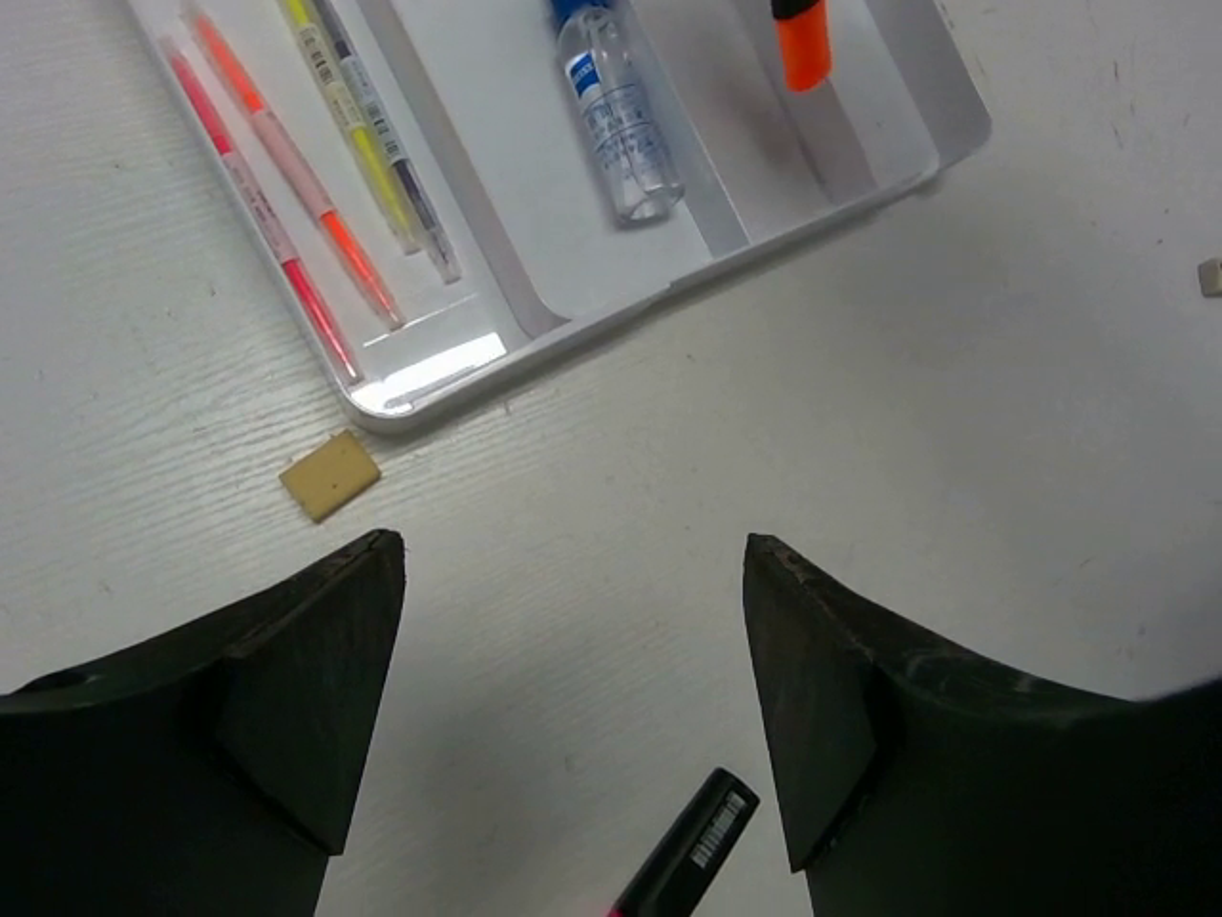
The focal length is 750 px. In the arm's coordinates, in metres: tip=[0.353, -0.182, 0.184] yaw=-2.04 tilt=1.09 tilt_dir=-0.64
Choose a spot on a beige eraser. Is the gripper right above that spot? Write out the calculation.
Beige eraser: at (331, 476)
Where the gripper would land: (458, 574)
Gap right in the image ≈ -0.052 m
Gap up in the image ≈ 0.036 m
Image right, in the arm's axes = (cos(yaw), sin(yaw)) = (cos(-2.04), sin(-2.04)) = (-0.452, -0.892)
Image up, in the arm's axes = (-sin(yaw), cos(yaw)) = (0.892, -0.452)
Move = gap right * image right + gap up * image up = -0.052 * (-0.452, -0.892) + 0.036 * (0.892, -0.452) = (0.056, 0.030) m
New position = tip + move = (0.353, -0.182) + (0.056, 0.030) = (0.409, -0.152) m
Distance to move = sqrt(0.056^2 + 0.030^2) = 0.064 m
Lined up (within 0.02 m)? 0.064 >= 0.02, so no
